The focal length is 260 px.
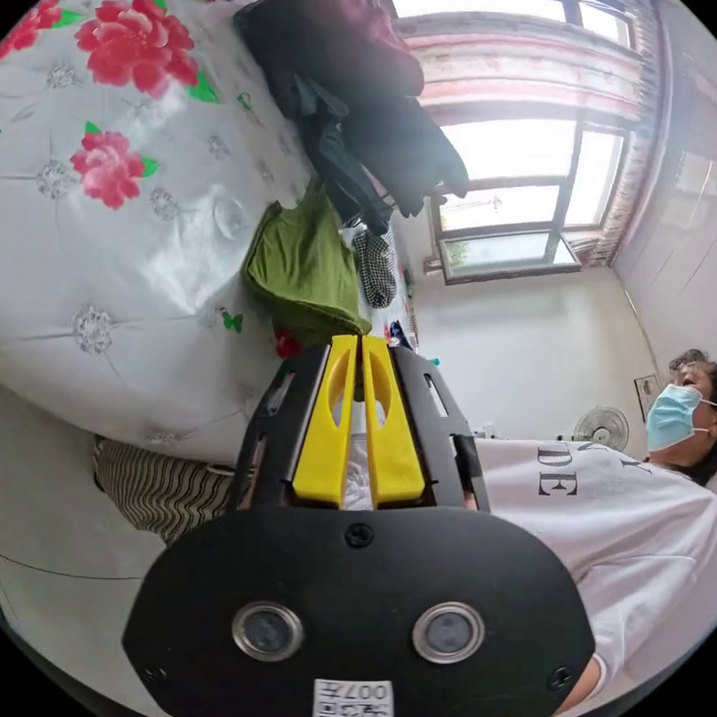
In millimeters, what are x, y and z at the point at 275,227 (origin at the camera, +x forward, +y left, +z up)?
(365, 133, 207)

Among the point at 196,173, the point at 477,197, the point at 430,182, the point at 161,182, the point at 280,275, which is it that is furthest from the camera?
the point at 477,197

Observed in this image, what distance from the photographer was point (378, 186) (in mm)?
605

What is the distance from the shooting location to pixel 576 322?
6.623 ft

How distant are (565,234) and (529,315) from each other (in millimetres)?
1088

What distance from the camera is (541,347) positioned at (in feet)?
6.88

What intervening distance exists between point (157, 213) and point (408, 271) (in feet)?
8.77

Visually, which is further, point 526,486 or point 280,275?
point 280,275

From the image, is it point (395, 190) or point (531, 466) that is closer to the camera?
point (531, 466)

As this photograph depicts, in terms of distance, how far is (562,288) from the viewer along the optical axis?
216.4 centimetres

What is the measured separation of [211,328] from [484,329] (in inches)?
100.19

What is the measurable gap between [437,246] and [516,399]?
5.536 ft

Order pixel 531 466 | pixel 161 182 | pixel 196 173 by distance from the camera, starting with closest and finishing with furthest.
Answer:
1. pixel 161 182
2. pixel 196 173
3. pixel 531 466

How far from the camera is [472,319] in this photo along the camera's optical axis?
7.952 ft

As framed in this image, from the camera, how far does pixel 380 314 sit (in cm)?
113.5

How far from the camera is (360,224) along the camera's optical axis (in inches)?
34.65

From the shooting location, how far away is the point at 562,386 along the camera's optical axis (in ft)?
6.28

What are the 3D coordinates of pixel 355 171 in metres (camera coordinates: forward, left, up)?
(0.532, 0.010, 0.461)

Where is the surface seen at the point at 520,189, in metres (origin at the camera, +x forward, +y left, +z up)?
(1.868, -1.596, 1.629)

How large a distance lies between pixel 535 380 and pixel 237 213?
2.52 meters

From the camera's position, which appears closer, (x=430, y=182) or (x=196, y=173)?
(x=196, y=173)

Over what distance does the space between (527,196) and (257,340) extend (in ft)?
9.53

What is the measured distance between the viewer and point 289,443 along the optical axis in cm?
7.3
